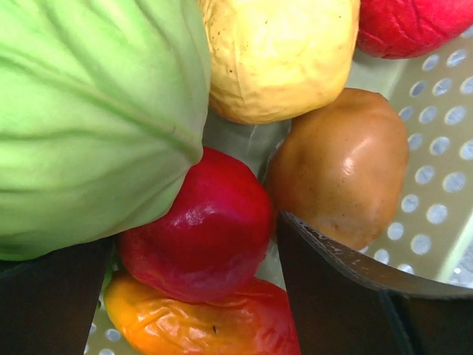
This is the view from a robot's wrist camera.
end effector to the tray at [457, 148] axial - 0.8 inches
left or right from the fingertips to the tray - Right
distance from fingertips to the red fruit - 0.7 inches
